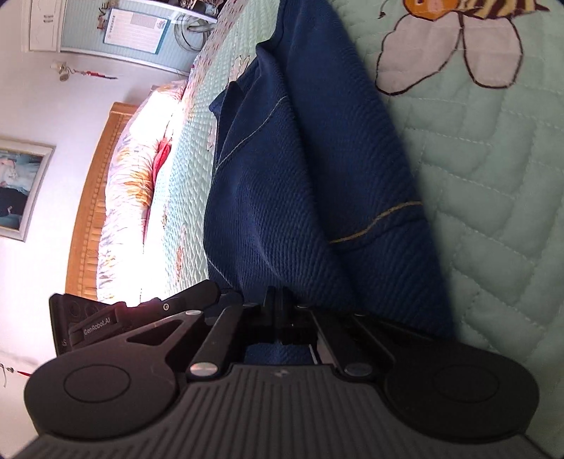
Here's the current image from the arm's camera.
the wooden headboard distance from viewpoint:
50.6 in
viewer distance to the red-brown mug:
Red-brown mug not found
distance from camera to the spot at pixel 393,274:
3.6 in
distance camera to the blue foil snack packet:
No blue foil snack packet in view
